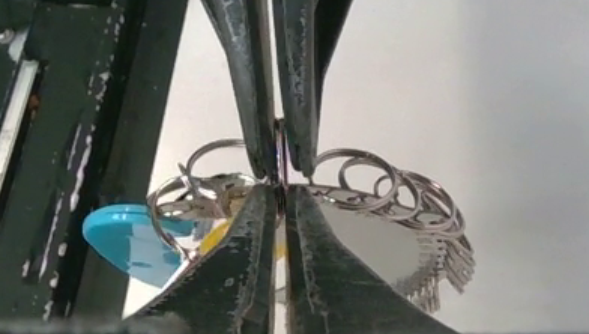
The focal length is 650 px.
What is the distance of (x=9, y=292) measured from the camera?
0.36 meters

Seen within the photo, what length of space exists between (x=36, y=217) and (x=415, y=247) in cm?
26.9

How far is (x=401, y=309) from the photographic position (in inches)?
3.21

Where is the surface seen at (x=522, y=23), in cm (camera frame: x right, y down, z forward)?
(14.7, -9.3, 41.2)

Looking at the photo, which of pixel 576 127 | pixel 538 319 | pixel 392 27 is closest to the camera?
pixel 538 319

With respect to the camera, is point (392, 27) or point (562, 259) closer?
point (562, 259)

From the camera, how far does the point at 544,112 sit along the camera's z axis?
390 millimetres

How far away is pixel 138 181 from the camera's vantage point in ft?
1.28

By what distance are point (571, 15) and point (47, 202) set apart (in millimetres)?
347

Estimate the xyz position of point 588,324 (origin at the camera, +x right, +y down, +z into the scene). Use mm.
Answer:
(155, 83, 348)

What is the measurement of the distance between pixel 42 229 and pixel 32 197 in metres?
0.02

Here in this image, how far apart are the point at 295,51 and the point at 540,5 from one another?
0.33 meters

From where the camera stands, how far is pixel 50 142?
0.39 meters

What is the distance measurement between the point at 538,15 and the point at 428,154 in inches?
4.86

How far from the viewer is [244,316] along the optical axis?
0.08m

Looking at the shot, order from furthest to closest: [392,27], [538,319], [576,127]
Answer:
1. [392,27]
2. [576,127]
3. [538,319]

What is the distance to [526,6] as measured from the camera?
41.6 centimetres

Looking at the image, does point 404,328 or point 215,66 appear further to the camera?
point 215,66

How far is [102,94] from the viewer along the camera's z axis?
1.320 feet

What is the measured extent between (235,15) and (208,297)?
7.5cm

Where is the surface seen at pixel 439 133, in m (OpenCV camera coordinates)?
(0.087, -0.021, 0.388)

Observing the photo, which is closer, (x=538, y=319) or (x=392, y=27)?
(x=538, y=319)

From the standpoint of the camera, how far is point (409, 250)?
0.18 m
